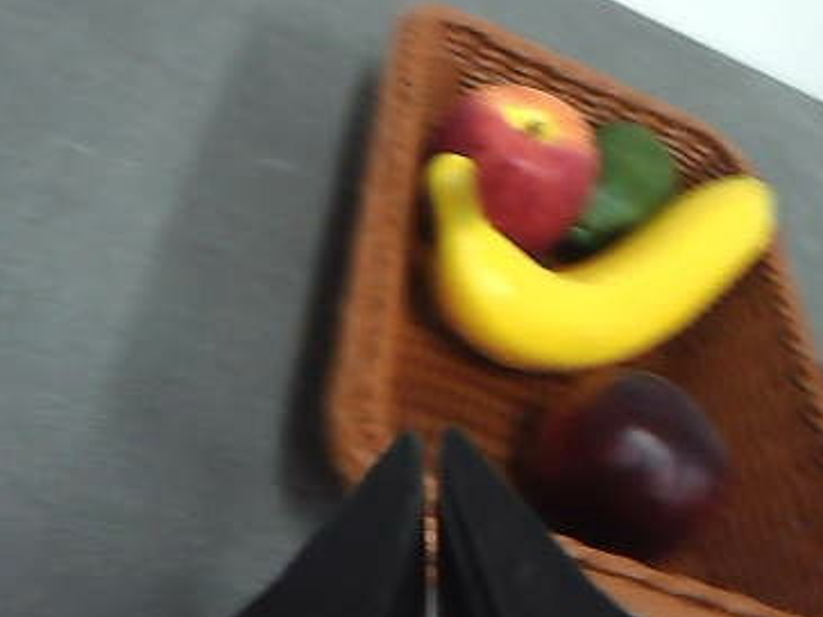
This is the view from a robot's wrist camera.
### If every pixel's y were replaced by height minus y, which side would the dark maroon plum seen at (631, 459) land on, left or right?
right

### Imagine wiping the image blank with a sideways stroke beginning at the right border. Does the yellow banana seen at (597, 298) vanish ahead of the centre point?
yes

### If someone wants to set a spoon beside the yellow banana seen at (597, 298) on the same side as the gripper, which side, left or right, in the camera's view should they use?
left

